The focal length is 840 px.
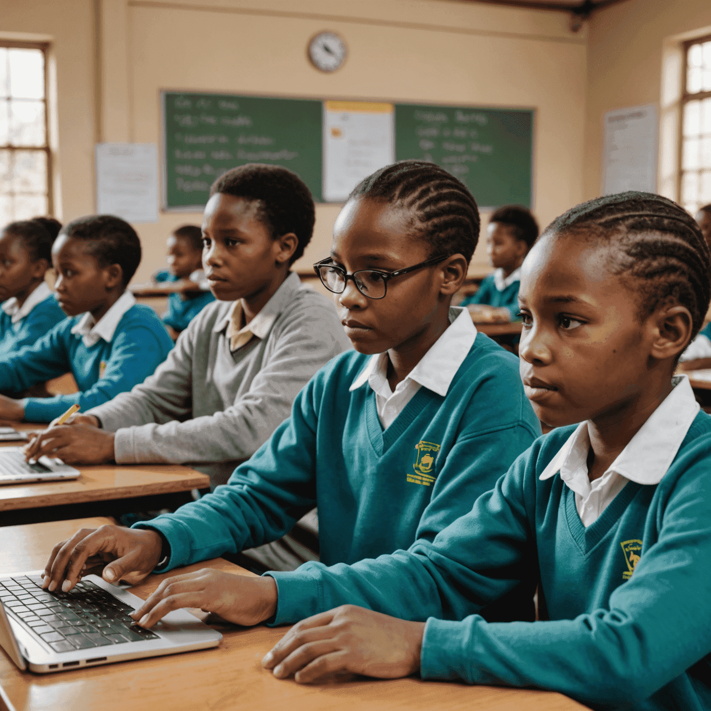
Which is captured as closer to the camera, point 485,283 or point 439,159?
point 485,283

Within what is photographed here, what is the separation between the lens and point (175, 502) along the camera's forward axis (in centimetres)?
168

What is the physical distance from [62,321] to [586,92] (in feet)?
18.5

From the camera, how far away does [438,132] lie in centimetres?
675

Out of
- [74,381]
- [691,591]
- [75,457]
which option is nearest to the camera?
[691,591]

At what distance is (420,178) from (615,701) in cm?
80

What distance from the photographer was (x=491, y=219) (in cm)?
537

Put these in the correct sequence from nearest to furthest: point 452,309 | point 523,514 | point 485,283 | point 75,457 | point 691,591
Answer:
point 691,591, point 523,514, point 452,309, point 75,457, point 485,283

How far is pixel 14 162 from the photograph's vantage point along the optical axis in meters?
5.77

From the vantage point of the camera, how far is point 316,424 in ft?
4.57

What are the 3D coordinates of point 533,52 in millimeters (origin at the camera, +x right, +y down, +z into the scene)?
(1484, -2537, 7020)

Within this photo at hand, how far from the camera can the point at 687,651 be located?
0.76 metres

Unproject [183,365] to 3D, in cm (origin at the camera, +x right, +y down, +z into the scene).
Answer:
(-44, 3, 215)

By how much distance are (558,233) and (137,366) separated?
1.70 meters

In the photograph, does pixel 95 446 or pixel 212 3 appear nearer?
pixel 95 446

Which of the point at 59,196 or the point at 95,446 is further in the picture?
the point at 59,196

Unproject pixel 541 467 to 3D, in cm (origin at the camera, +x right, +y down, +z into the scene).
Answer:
(22, 13, 99)

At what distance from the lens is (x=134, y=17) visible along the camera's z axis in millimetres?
5707

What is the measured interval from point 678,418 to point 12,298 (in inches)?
121

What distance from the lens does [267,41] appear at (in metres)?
6.10

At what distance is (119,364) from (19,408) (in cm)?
29

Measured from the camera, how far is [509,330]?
428 centimetres

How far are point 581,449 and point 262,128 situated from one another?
5.59 metres
